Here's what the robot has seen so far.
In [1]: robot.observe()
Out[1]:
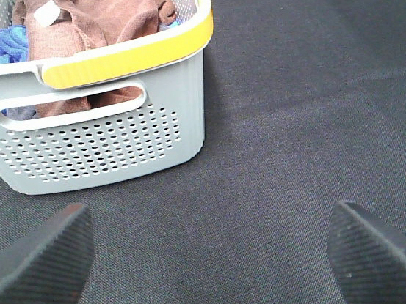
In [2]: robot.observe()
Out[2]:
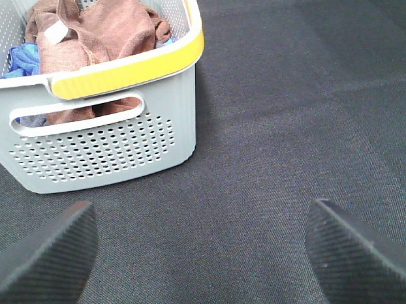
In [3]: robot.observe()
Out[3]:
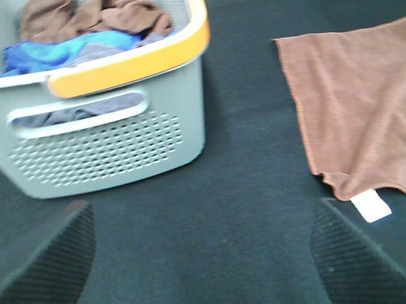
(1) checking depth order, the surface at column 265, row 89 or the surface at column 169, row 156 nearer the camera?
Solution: The surface at column 169, row 156.
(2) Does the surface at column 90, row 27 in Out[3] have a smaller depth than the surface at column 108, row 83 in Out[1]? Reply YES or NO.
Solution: NO.
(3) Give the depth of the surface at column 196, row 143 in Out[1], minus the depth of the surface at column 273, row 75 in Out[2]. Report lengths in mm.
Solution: -124 mm.
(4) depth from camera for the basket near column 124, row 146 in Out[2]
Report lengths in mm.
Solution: Approx. 365 mm.
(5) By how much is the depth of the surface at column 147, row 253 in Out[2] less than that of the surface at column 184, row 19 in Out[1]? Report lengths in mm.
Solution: 128 mm.
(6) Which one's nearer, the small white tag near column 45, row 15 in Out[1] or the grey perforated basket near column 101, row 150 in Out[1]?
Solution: The grey perforated basket.
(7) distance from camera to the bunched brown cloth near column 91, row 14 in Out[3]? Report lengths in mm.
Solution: Approx. 550 mm.
